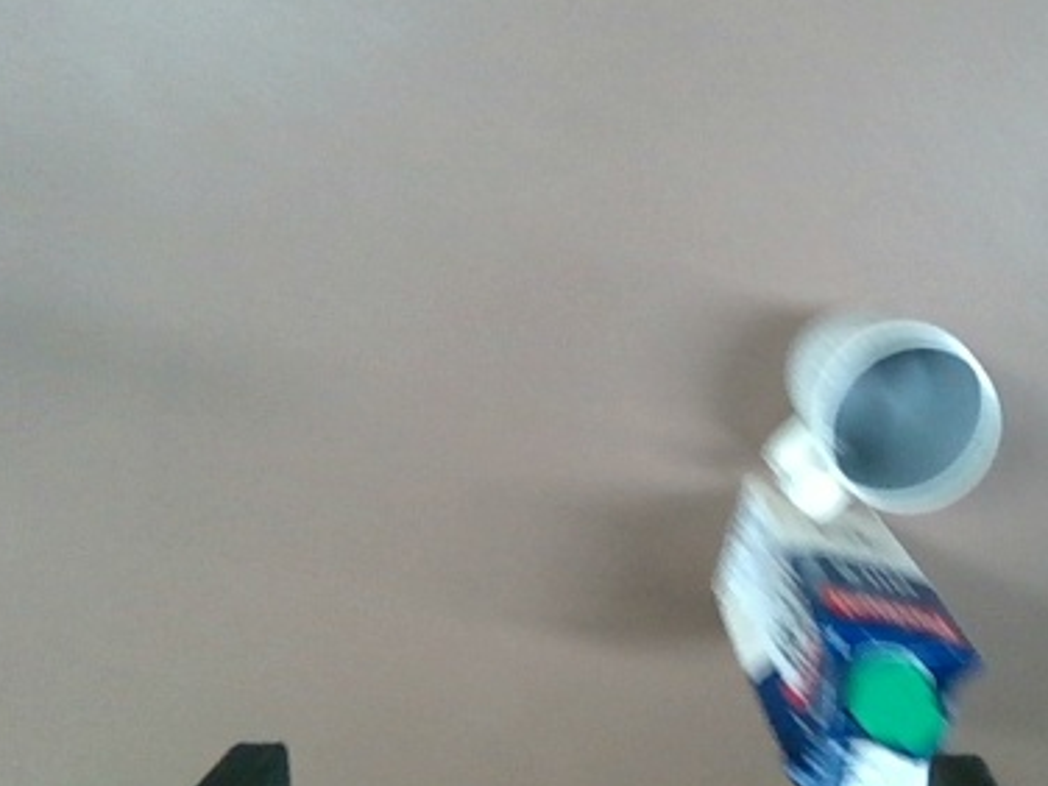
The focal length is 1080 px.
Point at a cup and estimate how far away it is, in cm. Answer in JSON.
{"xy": [893, 413], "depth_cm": 58.8}
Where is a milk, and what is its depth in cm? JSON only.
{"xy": [851, 673], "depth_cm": 40.7}
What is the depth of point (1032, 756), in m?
0.643
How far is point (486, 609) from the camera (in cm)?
60.3
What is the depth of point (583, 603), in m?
0.606
